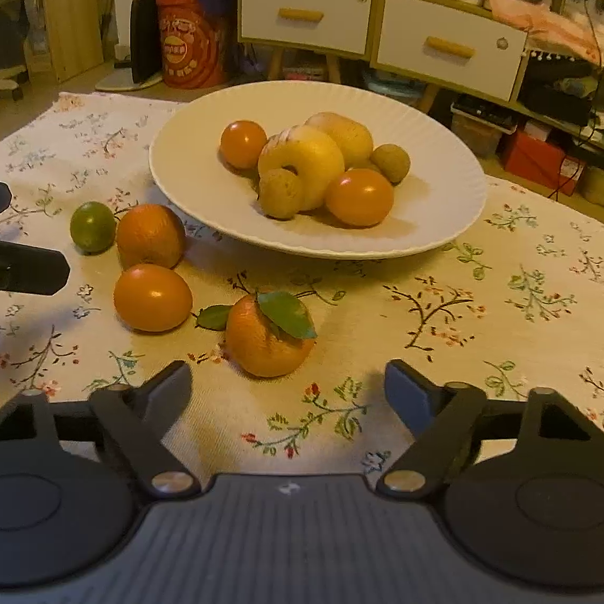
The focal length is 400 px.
**Putting the leaf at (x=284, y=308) into the spot the mandarin at (x=151, y=234) currently occupies means moving it which way in the image, left or right?**
Left.

**Scanning the photo from top to bottom, do you reach the smooth orange fruit at (x=263, y=354) before the mandarin at (x=151, y=234)?**
No.

**Suppose the mandarin at (x=151, y=234) stays put and the leaf is blown away from it. Would the leaf drift to the right in the photo?**
Yes.

**Sliding the white plate at (x=439, y=198) straight sideways out of the frame, which way is the shorter trip, right or left?**
Right.

